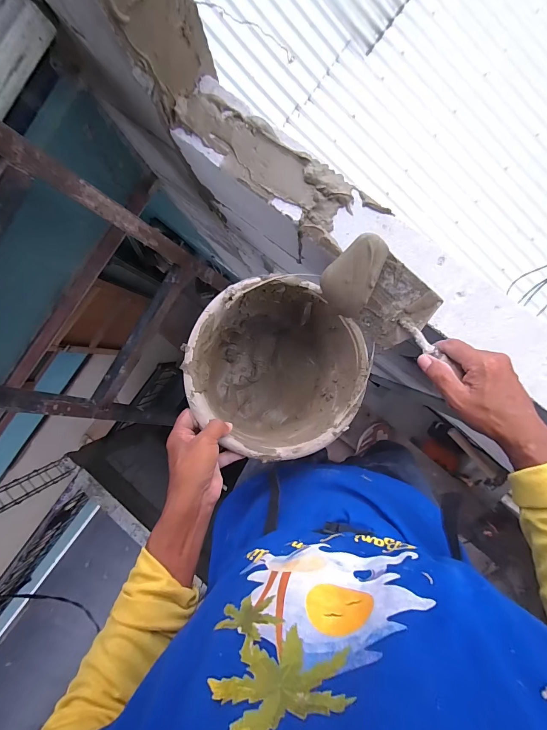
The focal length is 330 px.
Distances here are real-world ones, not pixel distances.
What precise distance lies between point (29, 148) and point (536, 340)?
2.530 feet

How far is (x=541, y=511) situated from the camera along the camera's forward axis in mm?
334

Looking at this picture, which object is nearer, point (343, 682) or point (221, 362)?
point (343, 682)

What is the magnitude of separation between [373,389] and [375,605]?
149.1cm

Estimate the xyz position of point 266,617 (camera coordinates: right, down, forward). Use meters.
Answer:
(-0.005, 0.174, 0.226)

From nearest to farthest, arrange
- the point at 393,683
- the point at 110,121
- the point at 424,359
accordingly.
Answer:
the point at 393,683 → the point at 424,359 → the point at 110,121

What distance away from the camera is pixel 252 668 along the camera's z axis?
191mm

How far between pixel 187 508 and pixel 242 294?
304mm

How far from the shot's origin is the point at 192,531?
38.2 cm

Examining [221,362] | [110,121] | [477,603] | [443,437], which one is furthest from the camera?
[443,437]

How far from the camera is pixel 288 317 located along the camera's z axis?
619mm

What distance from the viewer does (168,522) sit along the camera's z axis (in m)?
0.37

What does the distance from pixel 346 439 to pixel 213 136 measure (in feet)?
3.82

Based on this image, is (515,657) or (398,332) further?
(398,332)

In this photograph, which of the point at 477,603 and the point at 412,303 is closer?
the point at 477,603

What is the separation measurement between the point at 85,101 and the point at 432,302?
27.95 inches

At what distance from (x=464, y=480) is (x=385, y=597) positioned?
129.7cm

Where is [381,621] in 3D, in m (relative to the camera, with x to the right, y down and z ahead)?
(0.069, 0.166, 0.212)

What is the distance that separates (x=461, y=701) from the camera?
0.17 meters

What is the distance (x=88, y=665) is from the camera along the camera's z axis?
319mm

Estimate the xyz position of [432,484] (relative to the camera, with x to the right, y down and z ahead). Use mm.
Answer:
(659, 496, 1375)

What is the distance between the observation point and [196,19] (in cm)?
44.4

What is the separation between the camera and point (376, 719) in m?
0.16
